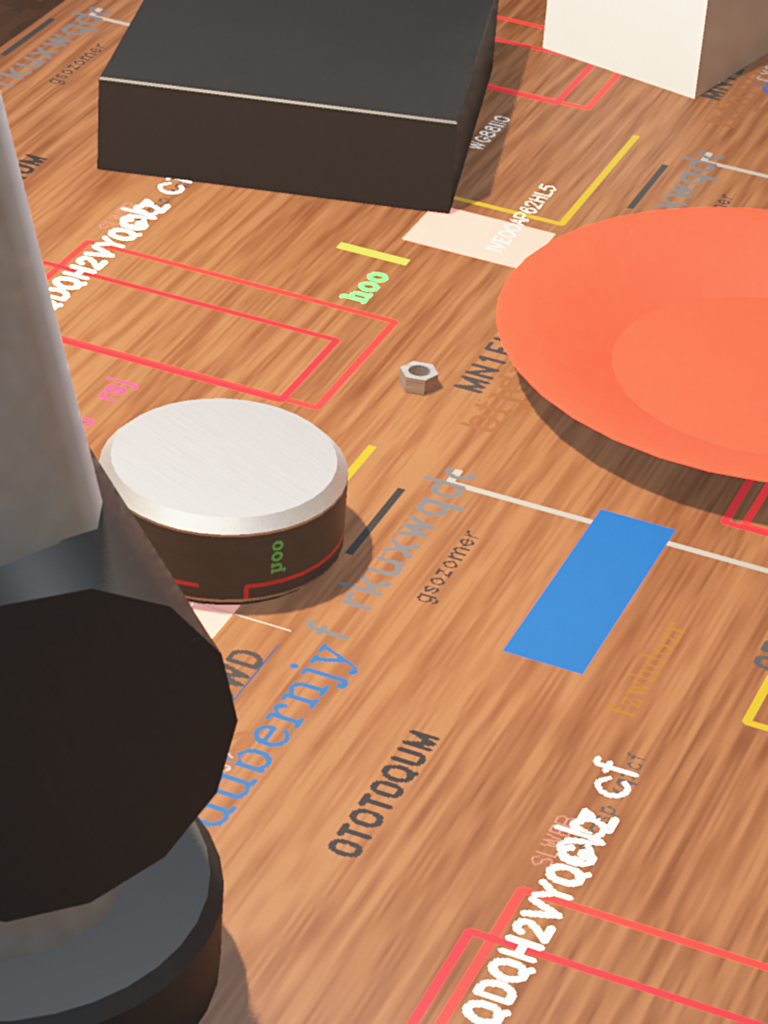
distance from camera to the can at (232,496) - 100 cm
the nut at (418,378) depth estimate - 113 cm
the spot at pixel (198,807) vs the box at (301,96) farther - The box at (301,96)
